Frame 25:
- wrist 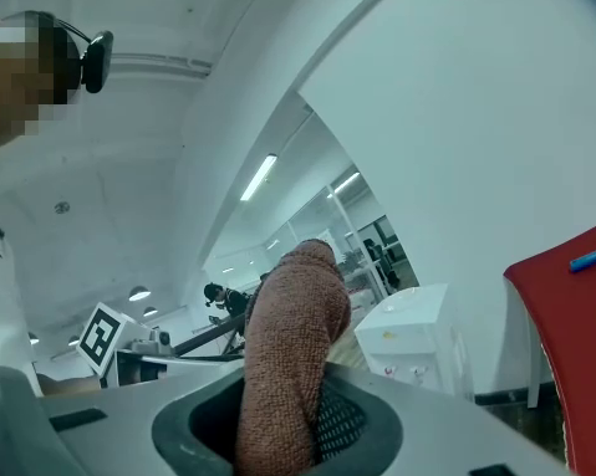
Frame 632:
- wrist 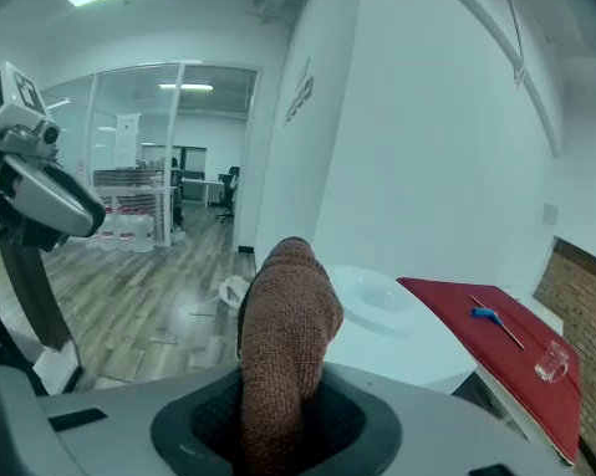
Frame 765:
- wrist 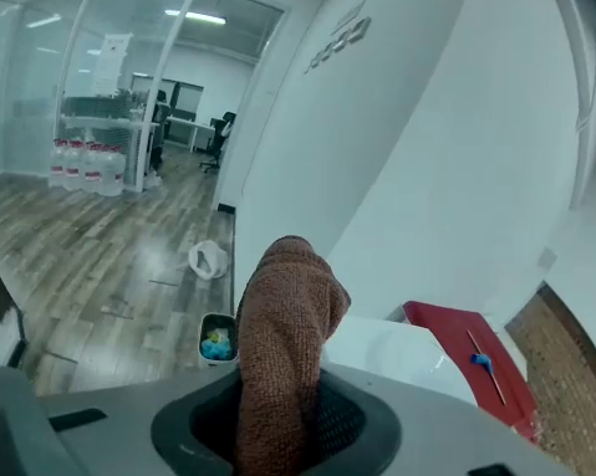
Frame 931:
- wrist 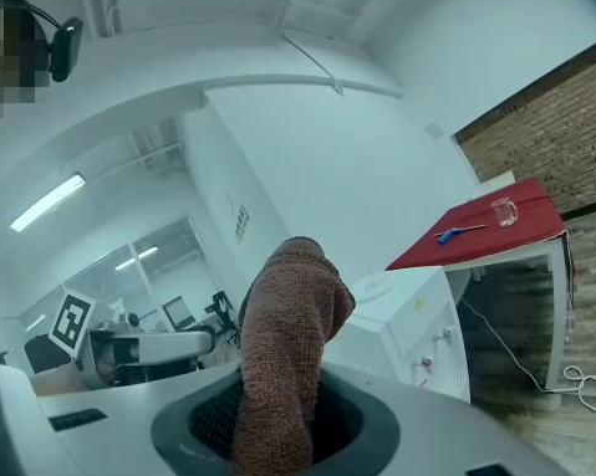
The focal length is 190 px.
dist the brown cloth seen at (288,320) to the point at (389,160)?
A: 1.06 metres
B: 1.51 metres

B: 1.51 metres

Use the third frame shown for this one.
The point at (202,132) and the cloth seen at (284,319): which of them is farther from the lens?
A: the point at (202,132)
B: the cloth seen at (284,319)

A: the point at (202,132)

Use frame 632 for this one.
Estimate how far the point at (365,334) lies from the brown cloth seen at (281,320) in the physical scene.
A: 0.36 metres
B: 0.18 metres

B: 0.18 metres

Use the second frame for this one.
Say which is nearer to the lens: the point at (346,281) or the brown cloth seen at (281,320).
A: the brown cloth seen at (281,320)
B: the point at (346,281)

A: the brown cloth seen at (281,320)

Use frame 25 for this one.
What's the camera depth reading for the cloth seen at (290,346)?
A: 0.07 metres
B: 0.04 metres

A: 0.07 metres

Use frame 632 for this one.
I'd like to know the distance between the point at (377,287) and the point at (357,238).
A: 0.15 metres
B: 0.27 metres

B: 0.27 metres

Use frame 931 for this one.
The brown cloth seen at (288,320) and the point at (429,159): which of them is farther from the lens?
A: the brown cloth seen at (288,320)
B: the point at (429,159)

B: the point at (429,159)

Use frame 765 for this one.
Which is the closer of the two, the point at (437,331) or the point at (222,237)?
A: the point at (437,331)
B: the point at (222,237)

A: the point at (437,331)

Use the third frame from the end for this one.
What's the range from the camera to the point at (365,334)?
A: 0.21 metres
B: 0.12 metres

A: 0.21 metres

